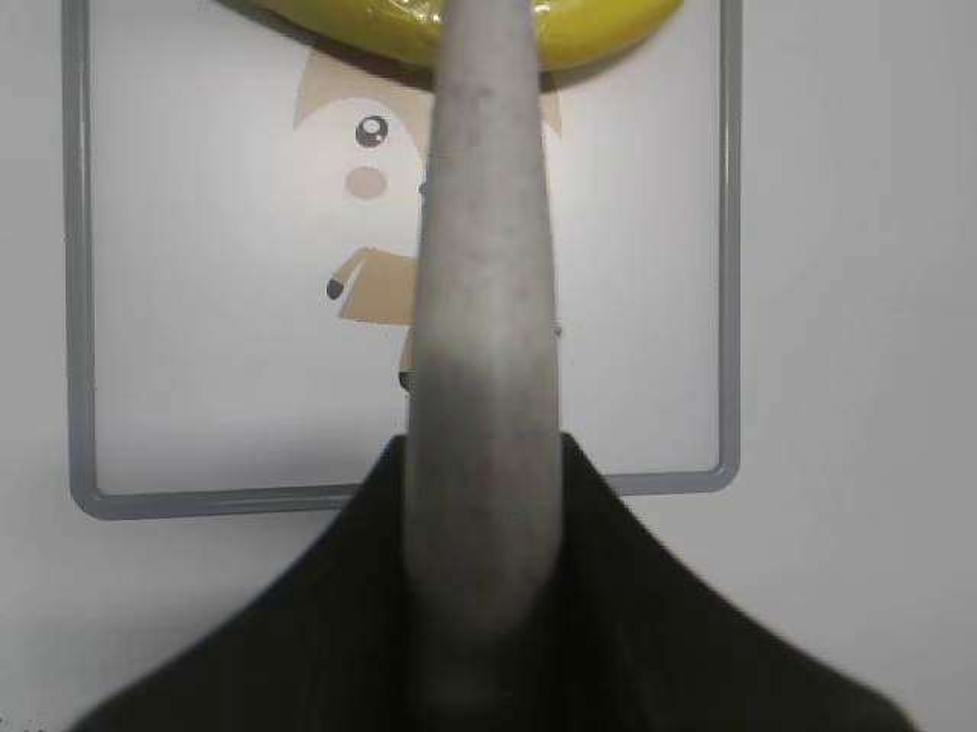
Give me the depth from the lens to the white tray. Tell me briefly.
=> About 24.3 cm.
